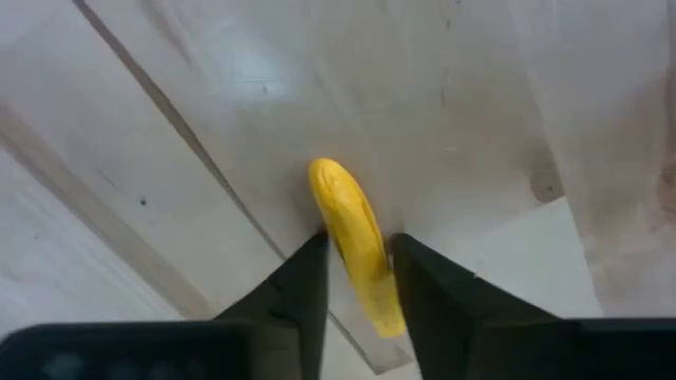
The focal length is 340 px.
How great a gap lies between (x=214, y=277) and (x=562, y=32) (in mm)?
120

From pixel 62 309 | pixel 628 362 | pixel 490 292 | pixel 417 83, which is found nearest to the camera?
pixel 628 362

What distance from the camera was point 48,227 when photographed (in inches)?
4.05

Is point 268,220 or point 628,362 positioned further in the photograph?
point 268,220

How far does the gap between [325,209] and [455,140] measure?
0.133 ft

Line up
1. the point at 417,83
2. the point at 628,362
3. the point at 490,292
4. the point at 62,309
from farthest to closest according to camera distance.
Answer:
the point at 62,309 → the point at 417,83 → the point at 490,292 → the point at 628,362

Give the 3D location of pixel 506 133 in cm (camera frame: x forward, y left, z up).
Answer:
(9.4, -4.7, 1.6)

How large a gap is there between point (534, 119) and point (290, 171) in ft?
0.223

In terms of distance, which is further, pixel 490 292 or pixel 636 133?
pixel 636 133

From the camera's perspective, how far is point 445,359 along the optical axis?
70 mm

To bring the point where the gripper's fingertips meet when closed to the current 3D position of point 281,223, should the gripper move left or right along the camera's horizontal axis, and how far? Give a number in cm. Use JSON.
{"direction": "left", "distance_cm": 2.7}

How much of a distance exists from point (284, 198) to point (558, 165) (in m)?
0.080

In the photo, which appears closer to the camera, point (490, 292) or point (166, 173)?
point (490, 292)

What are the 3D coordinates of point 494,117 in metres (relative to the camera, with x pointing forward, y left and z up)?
(0.092, -0.043, 0.020)

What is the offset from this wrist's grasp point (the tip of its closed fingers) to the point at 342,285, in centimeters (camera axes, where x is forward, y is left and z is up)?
(0.5, 0.8, -1.3)

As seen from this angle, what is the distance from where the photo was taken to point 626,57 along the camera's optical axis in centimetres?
8.6

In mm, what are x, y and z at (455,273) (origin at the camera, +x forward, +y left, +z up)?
(76, -26, -18)

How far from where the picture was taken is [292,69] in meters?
0.085

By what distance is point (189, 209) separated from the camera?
0.333 feet

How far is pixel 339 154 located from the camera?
9.5cm

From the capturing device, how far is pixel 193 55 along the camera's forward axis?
0.083m

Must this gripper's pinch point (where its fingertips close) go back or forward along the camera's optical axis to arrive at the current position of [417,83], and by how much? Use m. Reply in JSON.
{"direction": "back", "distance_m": 0.022}

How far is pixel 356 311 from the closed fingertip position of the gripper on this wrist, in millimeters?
27

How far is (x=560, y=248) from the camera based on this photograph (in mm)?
112

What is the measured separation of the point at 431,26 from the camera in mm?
82

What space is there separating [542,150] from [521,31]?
0.033m

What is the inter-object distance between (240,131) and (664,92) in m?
0.113
